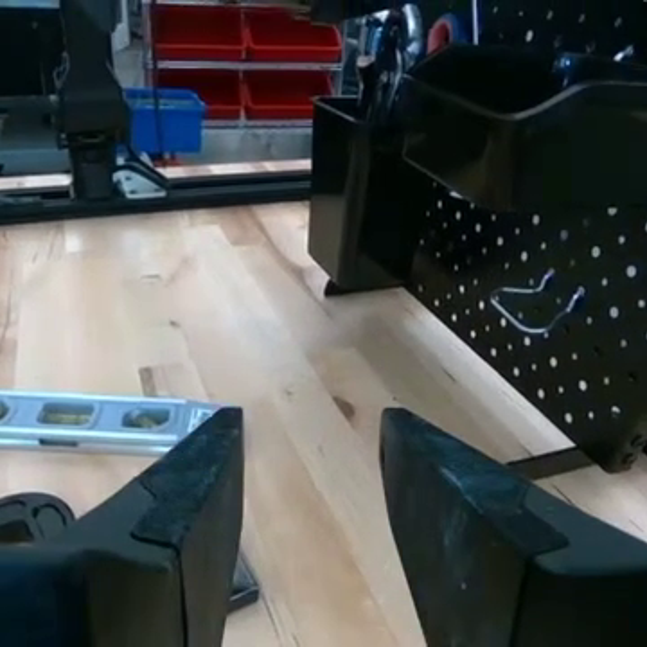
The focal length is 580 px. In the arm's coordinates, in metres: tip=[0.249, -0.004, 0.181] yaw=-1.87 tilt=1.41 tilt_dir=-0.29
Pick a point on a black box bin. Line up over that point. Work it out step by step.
Black box bin: at (563, 124)
Where the gripper would land: below the picture
Gap right in the picture ≈ 0.111 m
Gap up in the picture ≈ 0.155 m
Picture right, in the arm's axes = (cos(yaw), sin(yaw)) = (cos(-1.87), sin(-1.87)) = (-0.295, -0.956)
Picture up, in the arm's axes = (-sin(yaw), cos(yaw)) = (0.956, -0.295)
Move = gap right × picture right + gap up × picture up = 0.111 × (-0.295, -0.956) + 0.155 × (0.956, -0.295) = (0.115, -0.152) m
Target = tip + move = (0.249, -0.004) + (0.115, -0.152) = (0.364, -0.156) m
Length of the move = √(0.115² + (-0.152)²) = 0.191 m
Already lined up (within 0.02 m)? 0.191 ≥ 0.02, so no
